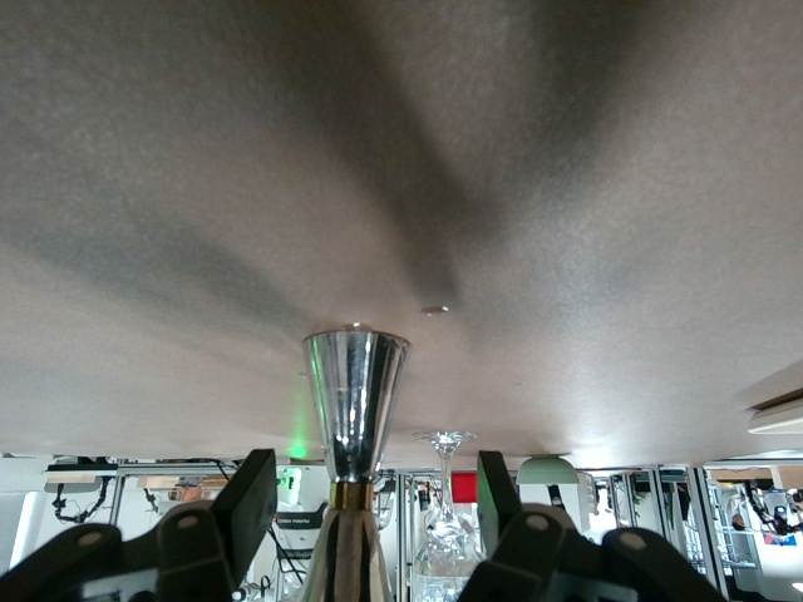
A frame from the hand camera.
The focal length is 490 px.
You point straight at the shiny metal cone-shaped cup after moving 1 cm to the left and 4 cm up.
From the viewpoint of this photo, the shiny metal cone-shaped cup is 17 cm away.
